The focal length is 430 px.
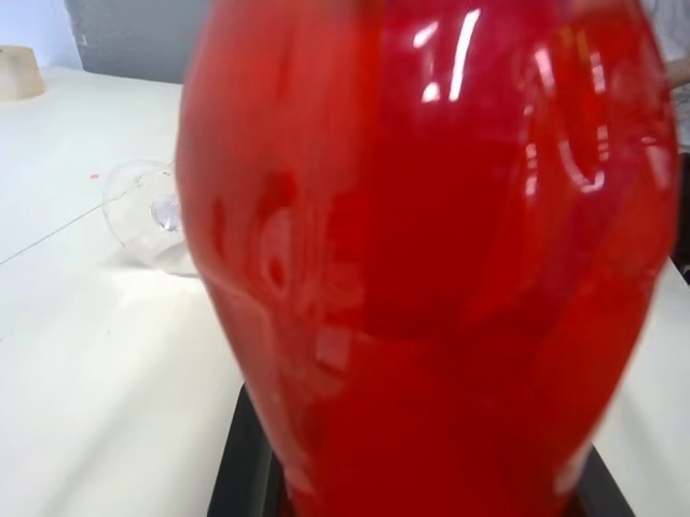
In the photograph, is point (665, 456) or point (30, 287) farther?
point (30, 287)

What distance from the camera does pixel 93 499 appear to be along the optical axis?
0.17 meters

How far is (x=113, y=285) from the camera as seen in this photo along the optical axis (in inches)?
10.76

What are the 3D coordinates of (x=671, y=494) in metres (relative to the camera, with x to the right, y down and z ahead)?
(0.139, 0.104, 0.181)

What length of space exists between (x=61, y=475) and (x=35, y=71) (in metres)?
0.68

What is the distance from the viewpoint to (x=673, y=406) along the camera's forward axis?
0.22 meters

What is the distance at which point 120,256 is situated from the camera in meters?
0.30

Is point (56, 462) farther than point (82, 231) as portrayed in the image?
No

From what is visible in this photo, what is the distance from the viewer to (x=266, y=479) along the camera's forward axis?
6.5cm

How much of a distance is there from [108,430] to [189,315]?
3.01 inches

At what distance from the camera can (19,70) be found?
1.978ft

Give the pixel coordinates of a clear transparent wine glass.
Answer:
(145, 209)

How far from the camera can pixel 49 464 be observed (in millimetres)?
180

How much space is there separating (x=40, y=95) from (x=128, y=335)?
0.59 meters

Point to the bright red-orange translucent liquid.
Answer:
[431,269]

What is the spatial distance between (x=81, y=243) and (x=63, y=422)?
0.16 metres

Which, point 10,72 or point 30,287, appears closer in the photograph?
point 30,287

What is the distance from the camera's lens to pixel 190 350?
0.23m

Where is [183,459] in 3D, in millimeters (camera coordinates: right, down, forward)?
(-74, 91, 185)
